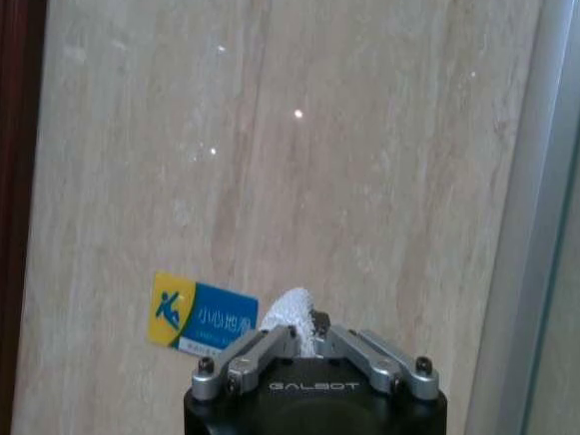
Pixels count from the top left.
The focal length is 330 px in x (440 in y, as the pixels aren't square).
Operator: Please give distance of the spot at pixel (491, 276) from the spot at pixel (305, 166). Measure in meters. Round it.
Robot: 0.20 metres
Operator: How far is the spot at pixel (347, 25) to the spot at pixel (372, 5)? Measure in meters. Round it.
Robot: 0.03 metres
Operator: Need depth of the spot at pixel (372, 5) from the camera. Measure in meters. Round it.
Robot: 0.32 metres
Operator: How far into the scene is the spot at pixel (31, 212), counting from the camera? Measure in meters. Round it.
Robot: 0.36 metres
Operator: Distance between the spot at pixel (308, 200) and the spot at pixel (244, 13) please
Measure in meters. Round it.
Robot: 0.16 metres
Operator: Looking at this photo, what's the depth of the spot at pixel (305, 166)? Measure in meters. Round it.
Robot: 0.33 metres
